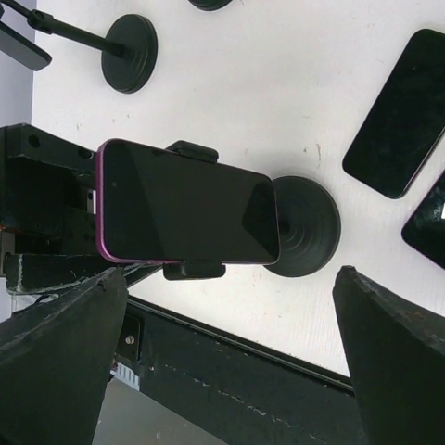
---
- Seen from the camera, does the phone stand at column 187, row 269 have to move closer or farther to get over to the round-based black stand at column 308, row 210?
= farther
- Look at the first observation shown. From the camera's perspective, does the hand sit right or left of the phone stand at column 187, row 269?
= right
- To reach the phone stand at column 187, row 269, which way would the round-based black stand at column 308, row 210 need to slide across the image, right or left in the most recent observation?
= left
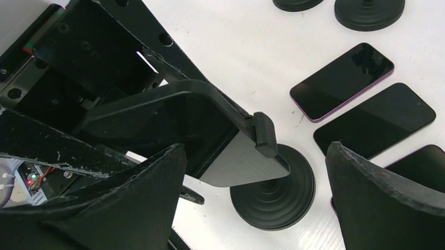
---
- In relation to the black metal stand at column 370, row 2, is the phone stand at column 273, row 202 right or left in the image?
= left
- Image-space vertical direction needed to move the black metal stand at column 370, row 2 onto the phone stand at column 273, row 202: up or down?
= down
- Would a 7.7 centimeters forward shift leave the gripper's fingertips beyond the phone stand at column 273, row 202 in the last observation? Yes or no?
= Yes
